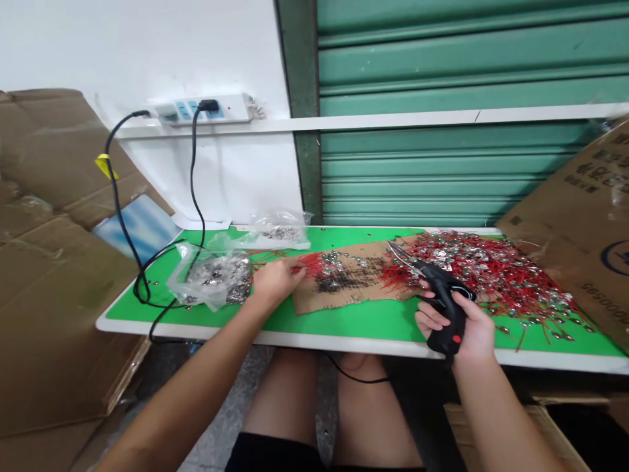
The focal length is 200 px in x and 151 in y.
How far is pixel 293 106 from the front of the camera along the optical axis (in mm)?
380

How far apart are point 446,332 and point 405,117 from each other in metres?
0.479

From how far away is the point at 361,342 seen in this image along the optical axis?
0.350 metres

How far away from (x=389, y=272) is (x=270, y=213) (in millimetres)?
372

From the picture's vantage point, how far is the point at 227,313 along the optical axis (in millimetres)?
420

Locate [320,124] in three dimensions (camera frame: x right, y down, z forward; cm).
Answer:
(1.1, -28.5, 39.8)

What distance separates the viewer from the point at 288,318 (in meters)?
0.395

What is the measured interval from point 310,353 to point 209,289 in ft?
1.011

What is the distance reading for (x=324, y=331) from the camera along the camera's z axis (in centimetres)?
36.9

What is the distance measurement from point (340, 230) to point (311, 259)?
0.163 metres

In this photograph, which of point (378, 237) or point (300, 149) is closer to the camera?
point (300, 149)

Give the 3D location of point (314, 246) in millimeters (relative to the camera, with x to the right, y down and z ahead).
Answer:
(0, 39, 551)

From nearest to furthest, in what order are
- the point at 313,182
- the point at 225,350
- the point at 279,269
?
1. the point at 225,350
2. the point at 279,269
3. the point at 313,182

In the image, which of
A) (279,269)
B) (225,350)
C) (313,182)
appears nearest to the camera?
(225,350)

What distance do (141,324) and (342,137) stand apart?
2.232 ft

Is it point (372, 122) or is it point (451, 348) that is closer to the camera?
point (451, 348)

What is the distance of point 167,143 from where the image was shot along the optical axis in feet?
1.494

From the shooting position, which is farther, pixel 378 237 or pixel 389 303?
pixel 378 237

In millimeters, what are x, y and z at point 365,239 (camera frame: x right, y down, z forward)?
(138, 12, 564)

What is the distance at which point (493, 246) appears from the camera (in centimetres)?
52.1

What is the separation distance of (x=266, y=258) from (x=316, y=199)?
253mm

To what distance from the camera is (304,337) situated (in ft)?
1.165

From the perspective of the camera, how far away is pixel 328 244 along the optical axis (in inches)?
21.76
